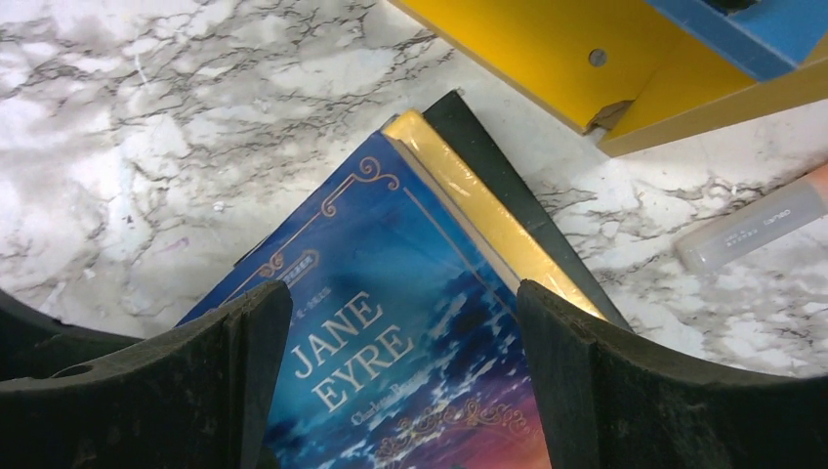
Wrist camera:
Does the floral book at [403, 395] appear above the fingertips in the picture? No
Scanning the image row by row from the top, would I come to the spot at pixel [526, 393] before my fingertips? No
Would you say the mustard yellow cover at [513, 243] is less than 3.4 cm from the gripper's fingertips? No
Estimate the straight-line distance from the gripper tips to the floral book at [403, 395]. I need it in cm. 5.7 cm
